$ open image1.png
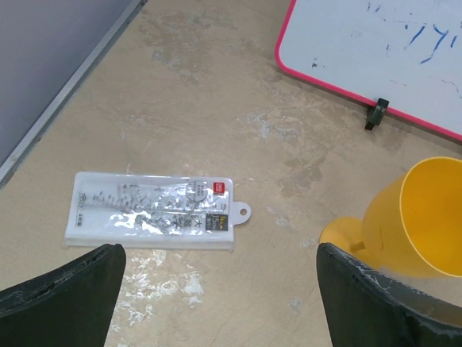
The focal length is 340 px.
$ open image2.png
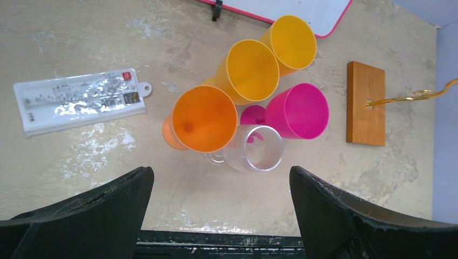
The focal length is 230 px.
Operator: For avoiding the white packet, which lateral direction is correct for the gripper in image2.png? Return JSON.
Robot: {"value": "right"}
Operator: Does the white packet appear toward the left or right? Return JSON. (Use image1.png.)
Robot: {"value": "left"}
